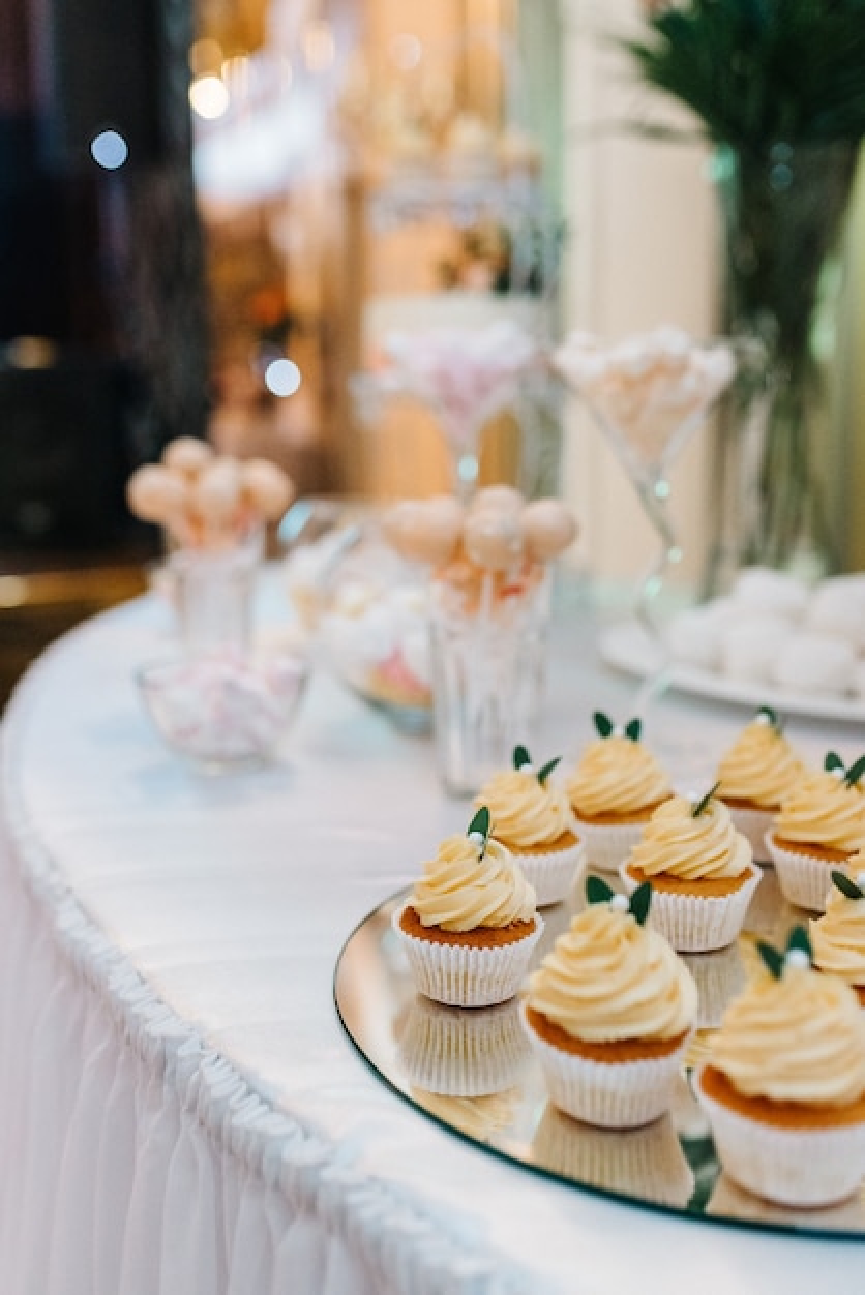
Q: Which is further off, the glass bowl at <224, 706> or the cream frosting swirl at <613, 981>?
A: the glass bowl
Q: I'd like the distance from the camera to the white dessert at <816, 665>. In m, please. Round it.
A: 1.46 metres
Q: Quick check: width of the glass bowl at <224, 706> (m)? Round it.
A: 0.09 metres
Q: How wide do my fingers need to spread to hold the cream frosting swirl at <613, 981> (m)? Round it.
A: 0.06 metres
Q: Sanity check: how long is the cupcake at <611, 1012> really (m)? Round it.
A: 0.09 metres
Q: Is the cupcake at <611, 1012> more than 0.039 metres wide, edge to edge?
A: yes
